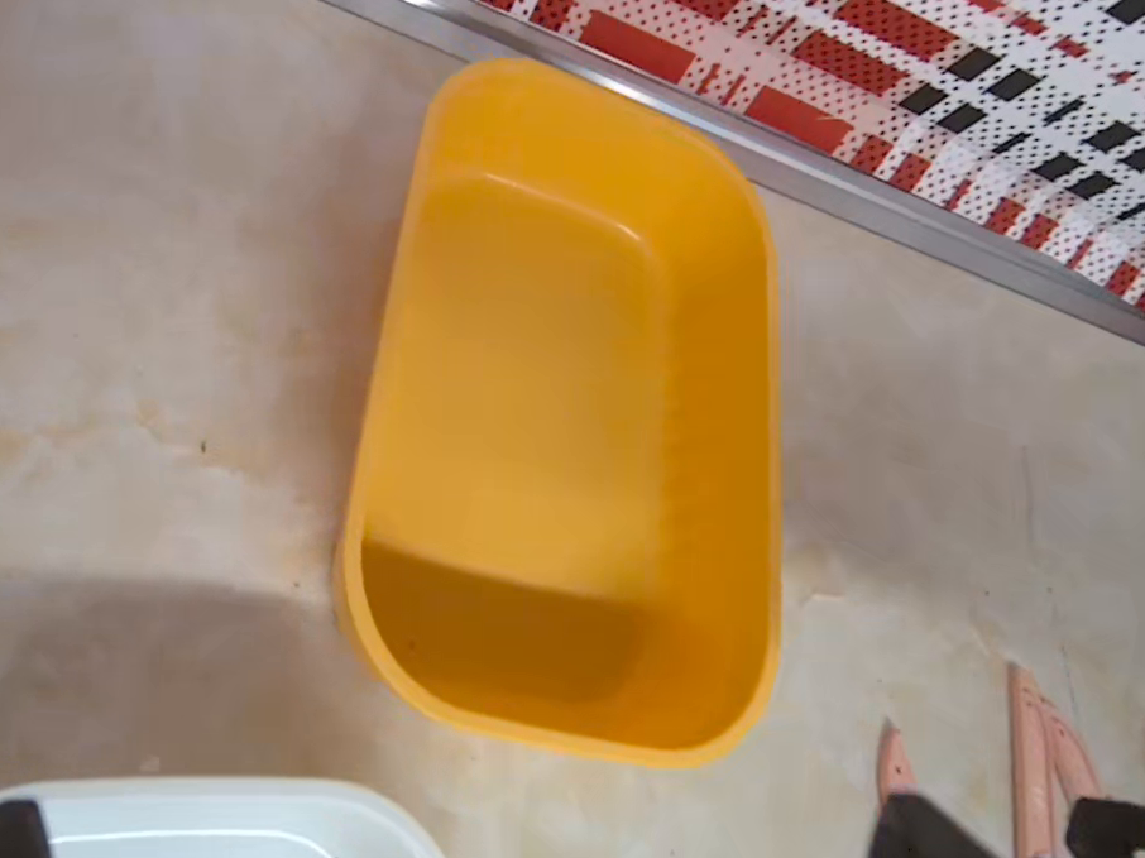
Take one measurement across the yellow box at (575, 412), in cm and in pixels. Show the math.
Real span: about 16.5 cm
Edges: (373, 373), (777, 451)
Span in the image = sqrt((777 - 373)^2 + (451 - 373)^2) = 411 px
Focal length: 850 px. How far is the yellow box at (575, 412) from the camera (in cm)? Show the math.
Distance = focal length * real span / span in the image = 850 * 16.5 / 411 = 34.1 cm
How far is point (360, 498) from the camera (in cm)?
26.7
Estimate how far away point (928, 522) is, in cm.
44.2
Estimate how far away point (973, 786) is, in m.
0.399
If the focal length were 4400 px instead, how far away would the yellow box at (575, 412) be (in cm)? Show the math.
Distance = focal length * real span / span in the image = 4400 * 16.5 / 411 = 176.6 cm
